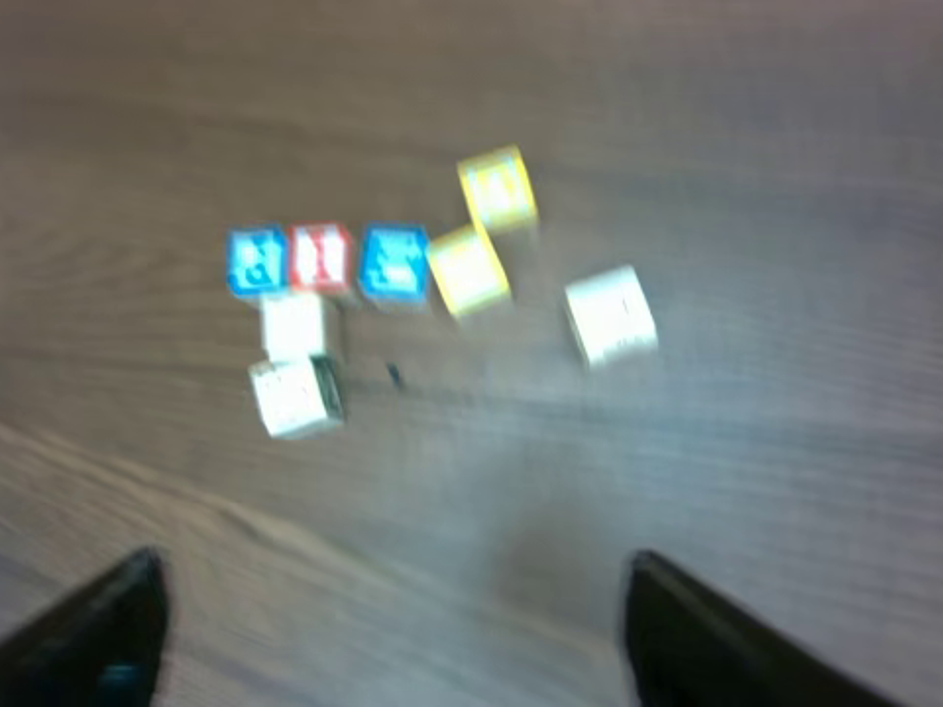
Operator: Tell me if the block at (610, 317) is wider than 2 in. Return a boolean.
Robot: false
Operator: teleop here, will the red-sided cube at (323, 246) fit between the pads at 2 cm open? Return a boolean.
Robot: false
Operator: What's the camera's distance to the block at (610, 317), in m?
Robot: Its depth is about 0.272 m.
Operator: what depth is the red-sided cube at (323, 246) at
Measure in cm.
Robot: 31.3 cm, roughly.
